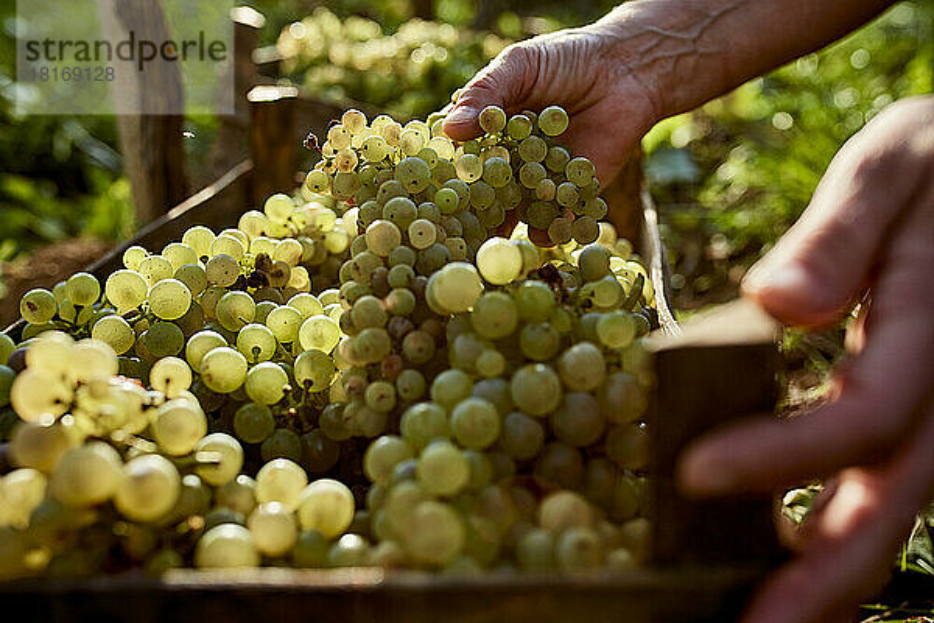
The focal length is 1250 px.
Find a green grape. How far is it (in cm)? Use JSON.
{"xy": [86, 475], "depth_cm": 23.9}
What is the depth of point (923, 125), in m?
0.259
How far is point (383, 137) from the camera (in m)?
0.340
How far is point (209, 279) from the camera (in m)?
0.327
